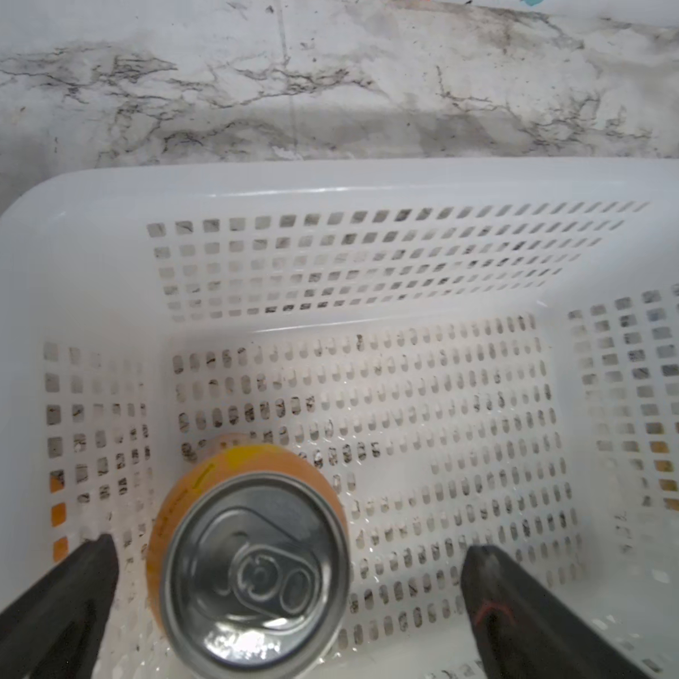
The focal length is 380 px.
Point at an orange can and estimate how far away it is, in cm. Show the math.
Pixel: (246, 548)
Edge pixels: (146, 554), (349, 560)
Apparent size = √((349 - 146)² + (560 - 554)²) = 203 px
Actual size ≈ 6.0 cm
Depth = focal length × actual size / apparent size = 380 × 6.0 / 203 = 11.2 cm
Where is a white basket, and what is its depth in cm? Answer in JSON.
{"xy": [518, 340], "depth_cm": 27.2}
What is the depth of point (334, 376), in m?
0.245
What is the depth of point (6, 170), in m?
0.225
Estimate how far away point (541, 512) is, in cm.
25.5
